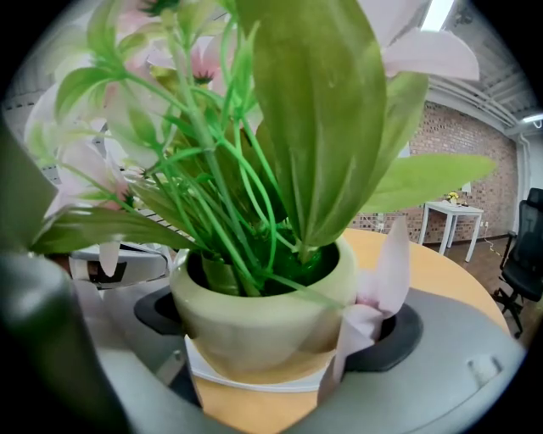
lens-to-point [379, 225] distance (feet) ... 5.1
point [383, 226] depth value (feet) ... 5.0
